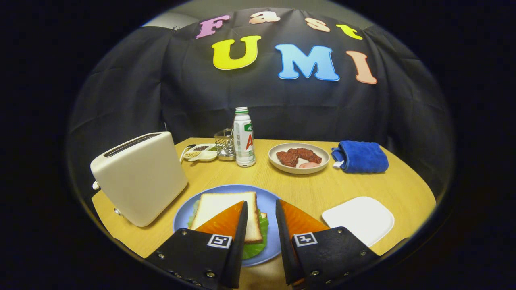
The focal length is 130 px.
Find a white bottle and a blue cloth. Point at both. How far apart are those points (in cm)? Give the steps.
White bottle: pixel (242, 126), depth ~ 37.2 cm
Blue cloth: pixel (363, 156), depth ~ 34.3 cm
Offset in the image plane ~ 40.2 cm
Depth offset = 37.2 - 34.3 = 2.9 cm
Total distance = sqrt(offset in the image plane**2 + depth offset**2) = sqrt(40.2**2 + 2.9**2) = 40.3 cm
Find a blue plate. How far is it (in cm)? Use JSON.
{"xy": [266, 197], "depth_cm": 26.7}
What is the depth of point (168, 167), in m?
0.233
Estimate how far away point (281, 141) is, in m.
0.669
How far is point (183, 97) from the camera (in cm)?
69.4
